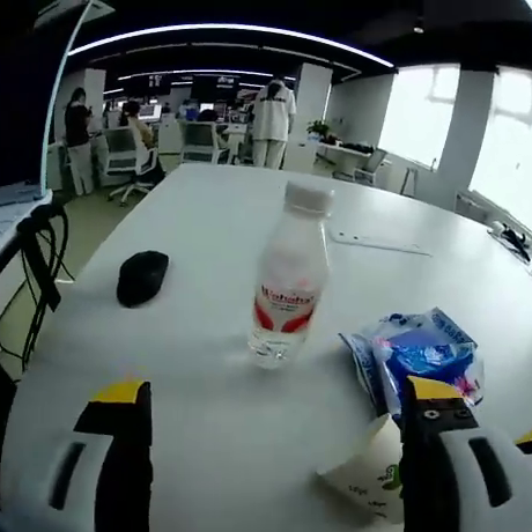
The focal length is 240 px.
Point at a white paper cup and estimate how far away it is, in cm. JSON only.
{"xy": [383, 451], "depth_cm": 11.9}
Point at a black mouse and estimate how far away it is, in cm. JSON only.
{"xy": [142, 272], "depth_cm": 27.7}
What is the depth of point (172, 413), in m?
0.176
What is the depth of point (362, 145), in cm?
314.7
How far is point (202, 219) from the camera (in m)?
0.479
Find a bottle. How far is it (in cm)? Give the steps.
Position in the image: (294, 263)
Endpoints: (259, 269), (323, 285)
Apparent size = √((323 − 259)² + (285 − 269)²) = 66 px
True size ≈ 4.7 cm
Depth = focal length × true size / apparent size = 240 × 4.7 / 66 = 17.1 cm
